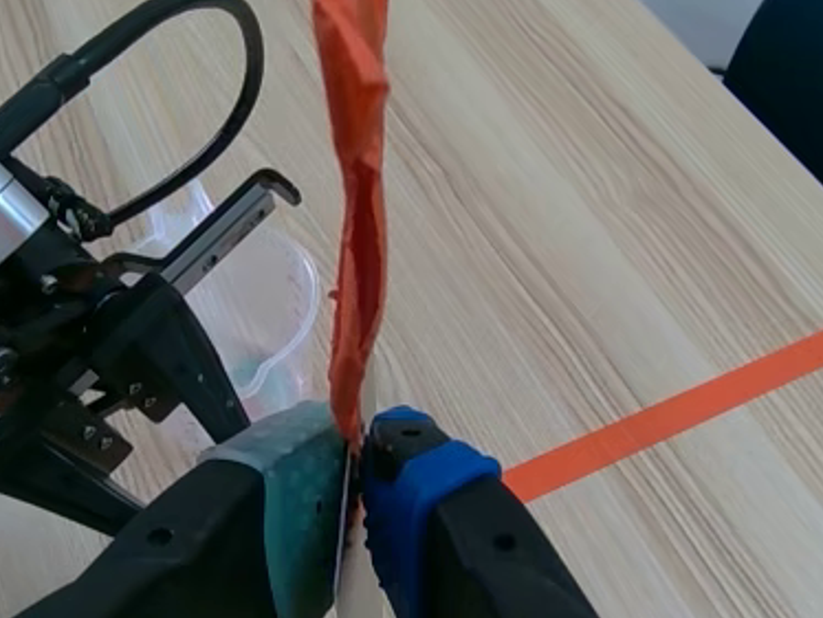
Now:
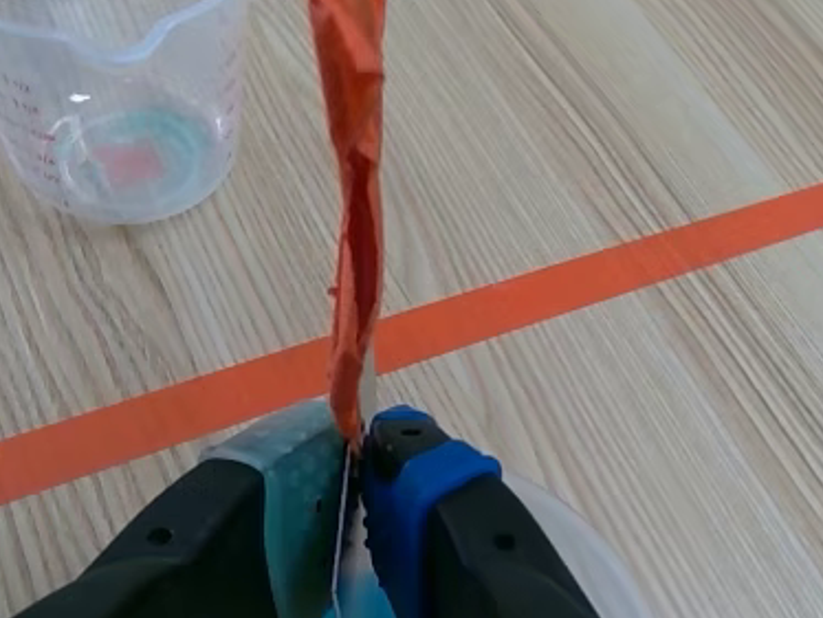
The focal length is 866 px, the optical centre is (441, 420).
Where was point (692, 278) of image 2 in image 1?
[642, 455]
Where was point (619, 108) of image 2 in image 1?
[587, 319]
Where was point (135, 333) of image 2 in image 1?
hidden
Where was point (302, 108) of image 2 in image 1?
hidden
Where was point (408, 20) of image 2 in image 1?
[427, 264]
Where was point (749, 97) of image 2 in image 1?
[690, 296]
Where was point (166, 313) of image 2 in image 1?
hidden
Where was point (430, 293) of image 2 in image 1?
hidden
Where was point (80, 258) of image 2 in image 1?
hidden
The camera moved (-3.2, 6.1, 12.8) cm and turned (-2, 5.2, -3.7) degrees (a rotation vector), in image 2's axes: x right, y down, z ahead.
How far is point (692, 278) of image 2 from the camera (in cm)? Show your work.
Match in image 1: (642, 455)
Lens distortion: small
With the camera's turn undone = (642, 455) rotated by (2, -5.2, 3.7) degrees = (559, 435)
Parallax in y = 435 - 278 = 157 px
Pixels from centre = 435 - 420 = 15 px
Depth = (focal length * move down - pixels from centre * move ahead) / parallax = (866 * 6.1 - 15 * 12.8) / 157 = (5282.6 - 192) / 157 = 5090.6 / 157 = 32.4 cm
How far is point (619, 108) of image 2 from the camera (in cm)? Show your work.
Match in image 1: (587, 319)
Lens distortion: small
With the camera's turn undone = (587, 319) rotated by (2, -5.2, 3.7) degrees = (515, 297)
Parallax in y = 297 - 108 = 189 px
Pixels from centre = 297 - 420 = -123 px
Depth = (focal length * move down - pixels from centre * move ahead) / parallax = (866 * 6.1 - (-123) * 12.8) / 189 = (5282.6 - (-1574.4)) / 189 = 6857 / 189 = 36.3 cm
